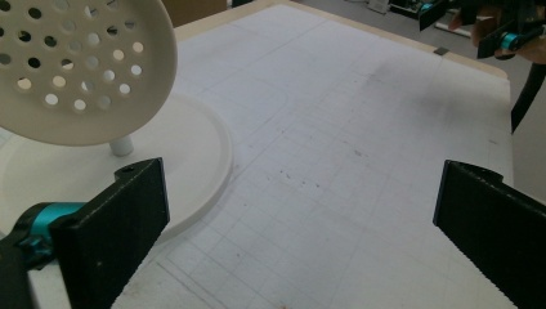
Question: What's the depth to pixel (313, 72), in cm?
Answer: 44.3 centimeters.

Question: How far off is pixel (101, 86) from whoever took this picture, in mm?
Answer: 209 millimeters.

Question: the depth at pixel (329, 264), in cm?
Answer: 22.2 centimeters.

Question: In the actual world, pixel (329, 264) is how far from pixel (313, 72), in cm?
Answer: 31.1 centimeters.

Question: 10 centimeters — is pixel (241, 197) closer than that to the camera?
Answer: No.

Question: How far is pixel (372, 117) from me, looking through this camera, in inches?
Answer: 14.7 inches.

